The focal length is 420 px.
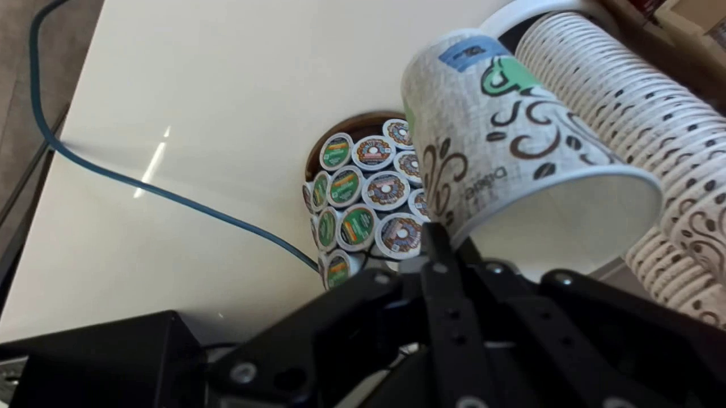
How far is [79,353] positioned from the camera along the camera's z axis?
0.677 meters

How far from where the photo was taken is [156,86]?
46.6cm

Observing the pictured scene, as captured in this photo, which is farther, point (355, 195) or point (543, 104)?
point (355, 195)

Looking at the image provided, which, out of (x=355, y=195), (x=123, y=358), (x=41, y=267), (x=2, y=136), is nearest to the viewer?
(x=355, y=195)

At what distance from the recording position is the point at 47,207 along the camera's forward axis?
550 millimetres

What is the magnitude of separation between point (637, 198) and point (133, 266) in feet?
2.250

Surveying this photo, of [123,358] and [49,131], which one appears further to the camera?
[123,358]

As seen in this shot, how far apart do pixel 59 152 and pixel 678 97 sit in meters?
0.640

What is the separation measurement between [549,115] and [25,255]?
28.38 inches

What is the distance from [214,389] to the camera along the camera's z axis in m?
0.079

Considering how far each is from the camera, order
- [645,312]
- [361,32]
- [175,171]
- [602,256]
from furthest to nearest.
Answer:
[175,171] > [361,32] > [602,256] > [645,312]

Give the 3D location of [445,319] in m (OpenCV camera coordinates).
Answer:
(0.018, 0.026, 0.095)

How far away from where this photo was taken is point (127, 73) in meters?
0.451

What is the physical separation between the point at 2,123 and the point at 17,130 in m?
0.045

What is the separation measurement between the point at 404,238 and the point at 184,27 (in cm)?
31.2

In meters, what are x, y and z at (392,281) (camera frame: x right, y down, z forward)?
(0.008, 0.022, 0.119)

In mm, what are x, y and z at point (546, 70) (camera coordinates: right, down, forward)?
(193, -144, 443)

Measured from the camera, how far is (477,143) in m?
0.151

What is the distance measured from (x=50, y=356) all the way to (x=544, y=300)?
2.711 feet

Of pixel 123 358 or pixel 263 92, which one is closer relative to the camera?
pixel 263 92

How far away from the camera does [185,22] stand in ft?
1.395

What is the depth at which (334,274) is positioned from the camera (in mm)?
424

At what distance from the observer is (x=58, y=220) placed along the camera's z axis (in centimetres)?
56.7
